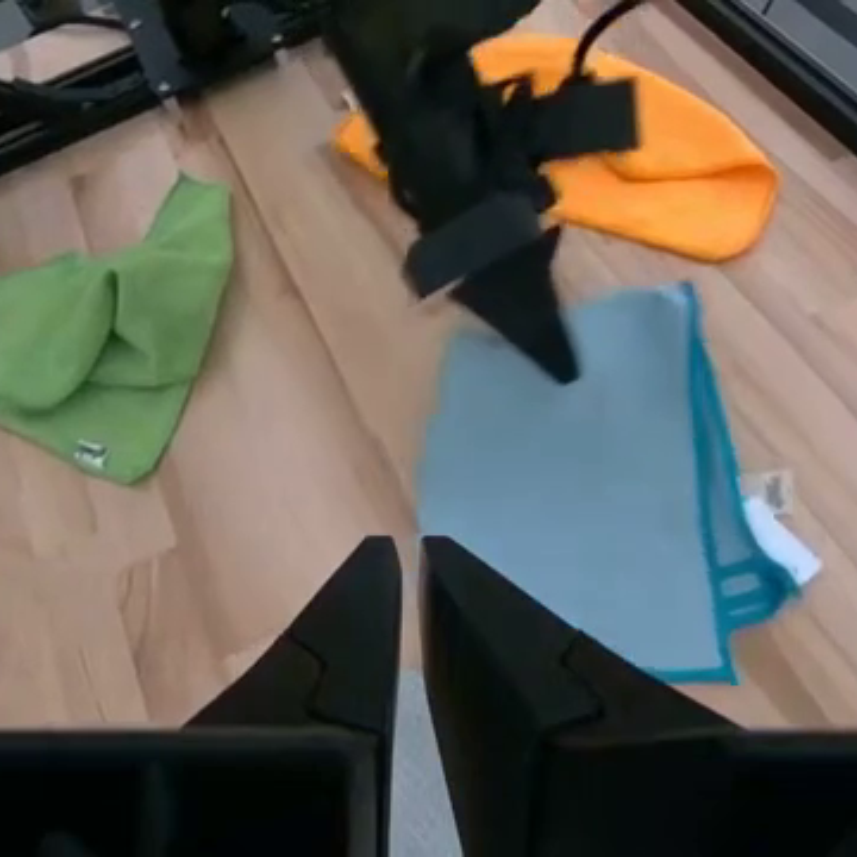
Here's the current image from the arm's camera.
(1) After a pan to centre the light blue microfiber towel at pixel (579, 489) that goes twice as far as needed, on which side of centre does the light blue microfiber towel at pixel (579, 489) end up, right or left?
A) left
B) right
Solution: A
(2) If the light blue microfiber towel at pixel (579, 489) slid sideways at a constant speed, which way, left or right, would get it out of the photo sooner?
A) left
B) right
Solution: B
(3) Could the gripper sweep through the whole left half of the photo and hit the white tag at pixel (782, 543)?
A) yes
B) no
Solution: B
